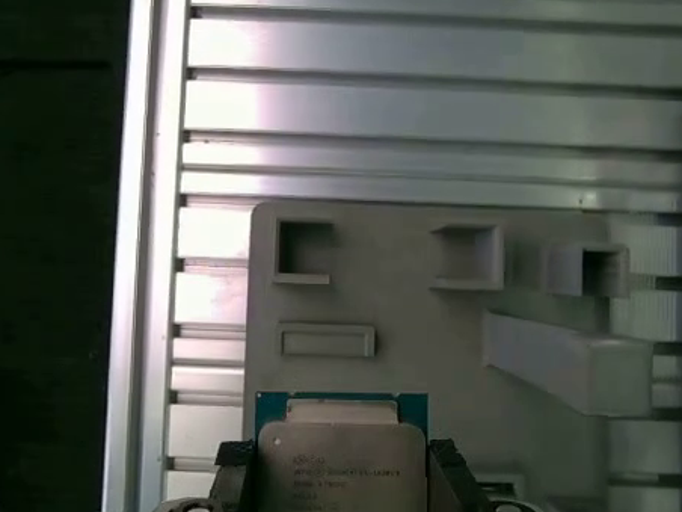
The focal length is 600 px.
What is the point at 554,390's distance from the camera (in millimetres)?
271

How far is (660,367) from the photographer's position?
1.245 feet

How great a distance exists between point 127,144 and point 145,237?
0.059 meters

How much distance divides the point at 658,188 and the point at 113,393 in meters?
0.359

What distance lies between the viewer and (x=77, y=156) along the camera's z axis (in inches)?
45.95

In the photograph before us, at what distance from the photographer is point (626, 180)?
381 millimetres

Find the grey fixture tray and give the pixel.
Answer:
(397, 299)

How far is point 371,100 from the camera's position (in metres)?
0.372

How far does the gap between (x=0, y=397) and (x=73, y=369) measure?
6.13 inches

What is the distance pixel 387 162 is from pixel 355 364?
0.409ft

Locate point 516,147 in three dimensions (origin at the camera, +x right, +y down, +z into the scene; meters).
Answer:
(0.109, -0.068, 0.379)

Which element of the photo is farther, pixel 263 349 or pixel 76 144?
pixel 76 144

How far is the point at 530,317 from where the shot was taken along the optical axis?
36.9 cm

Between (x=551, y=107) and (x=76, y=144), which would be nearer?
(x=551, y=107)

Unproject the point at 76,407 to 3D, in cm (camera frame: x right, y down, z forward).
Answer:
(-52.2, 29.7, 115.8)

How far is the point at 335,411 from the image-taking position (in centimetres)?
16.1

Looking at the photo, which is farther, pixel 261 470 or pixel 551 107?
pixel 551 107

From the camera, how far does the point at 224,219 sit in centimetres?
36.5
